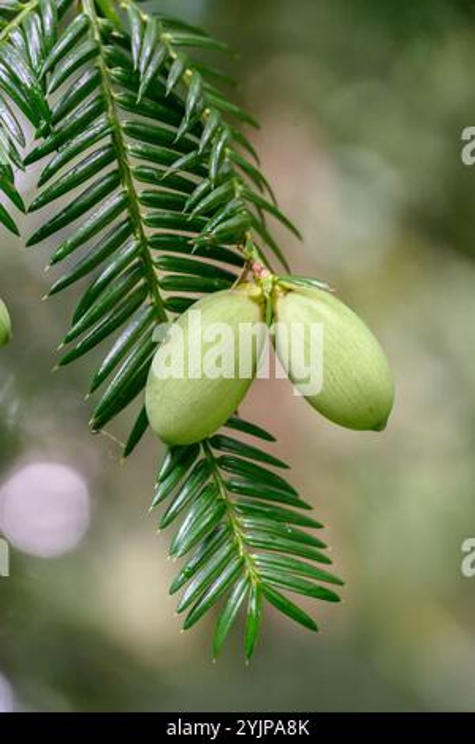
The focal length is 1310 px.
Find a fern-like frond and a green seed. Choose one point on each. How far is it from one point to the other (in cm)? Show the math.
Fern-like frond: pixel (241, 534), depth ≈ 24.0 cm
Green seed: pixel (193, 363), depth ≈ 21.1 cm
Gap across the image ≈ 3.2 cm
Depth gap = 24.0 − 21.1 = 2.9 cm
Straight-line distance = √(gap across the image² + depth gap²) = √(3.2² + 2.9²) = 4.3 cm
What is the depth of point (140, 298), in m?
0.24
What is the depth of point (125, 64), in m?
0.25
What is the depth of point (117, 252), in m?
0.24
